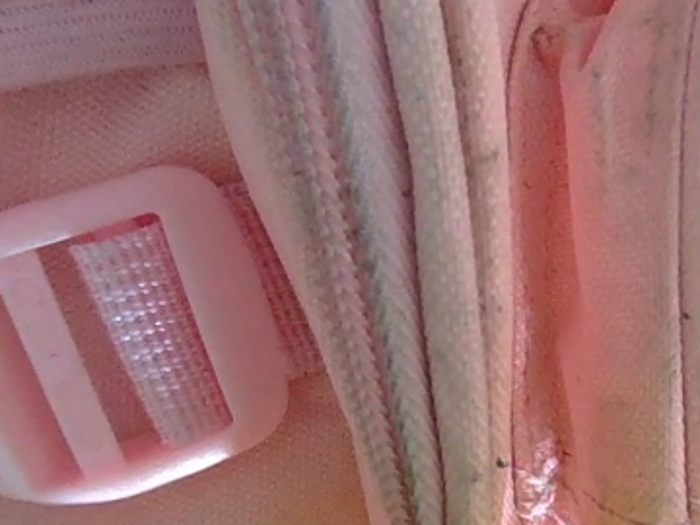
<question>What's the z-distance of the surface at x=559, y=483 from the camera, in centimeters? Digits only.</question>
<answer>10.7</answer>
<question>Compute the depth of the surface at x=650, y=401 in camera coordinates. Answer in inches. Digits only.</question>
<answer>3.8</answer>
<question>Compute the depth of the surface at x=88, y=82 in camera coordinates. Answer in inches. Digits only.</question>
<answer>3.6</answer>
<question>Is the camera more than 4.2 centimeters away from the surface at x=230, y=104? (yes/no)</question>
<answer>yes</answer>
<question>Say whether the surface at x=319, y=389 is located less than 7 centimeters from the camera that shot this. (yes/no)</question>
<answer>no</answer>
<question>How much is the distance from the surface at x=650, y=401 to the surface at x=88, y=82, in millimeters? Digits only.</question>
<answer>79</answer>
